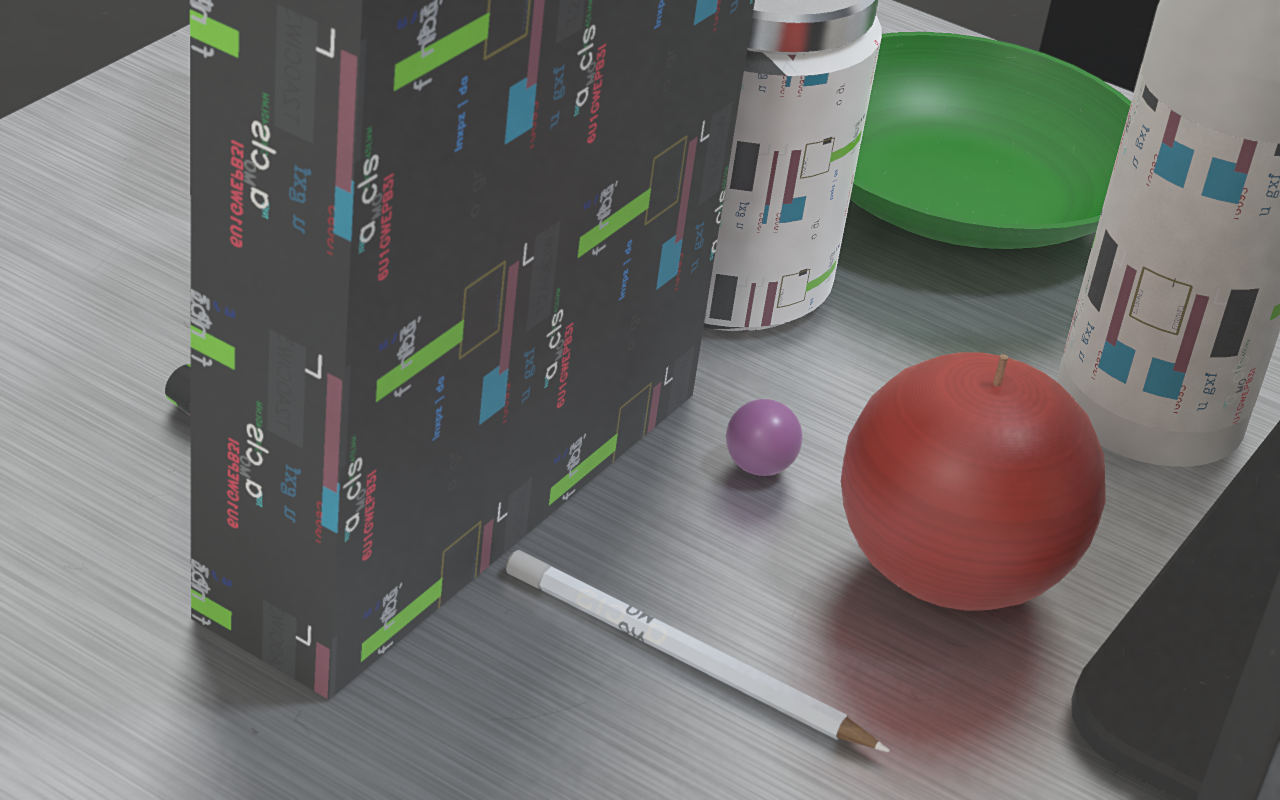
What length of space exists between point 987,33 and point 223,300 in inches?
81.33

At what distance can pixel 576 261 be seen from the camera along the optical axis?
69.3cm

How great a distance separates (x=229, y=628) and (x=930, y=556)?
0.209 metres

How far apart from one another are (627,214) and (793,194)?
11.8cm

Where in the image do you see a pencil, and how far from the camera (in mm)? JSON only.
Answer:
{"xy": [689, 650], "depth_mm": 700}

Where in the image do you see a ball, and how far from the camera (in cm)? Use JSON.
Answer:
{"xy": [764, 437], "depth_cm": 76.6}

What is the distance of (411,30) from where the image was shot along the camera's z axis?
56.5 centimetres

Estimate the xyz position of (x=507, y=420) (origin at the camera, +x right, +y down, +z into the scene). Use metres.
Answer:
(-0.039, 0.006, 0.698)

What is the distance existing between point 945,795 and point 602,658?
109 mm

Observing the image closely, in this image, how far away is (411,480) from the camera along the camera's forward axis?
0.662 metres

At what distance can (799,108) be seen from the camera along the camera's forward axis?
2.590 ft

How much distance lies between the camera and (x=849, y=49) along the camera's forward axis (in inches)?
31.19

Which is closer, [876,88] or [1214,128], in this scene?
[1214,128]

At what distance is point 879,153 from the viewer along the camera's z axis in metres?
0.956

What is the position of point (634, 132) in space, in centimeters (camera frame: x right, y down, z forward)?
(-0.2, -7.9, 69.0)

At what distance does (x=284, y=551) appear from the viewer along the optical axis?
0.654 metres

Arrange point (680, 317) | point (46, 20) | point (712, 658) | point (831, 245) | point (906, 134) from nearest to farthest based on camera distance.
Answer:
1. point (712, 658)
2. point (680, 317)
3. point (831, 245)
4. point (906, 134)
5. point (46, 20)

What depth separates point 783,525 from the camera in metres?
0.763

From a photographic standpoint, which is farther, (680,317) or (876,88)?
(876,88)
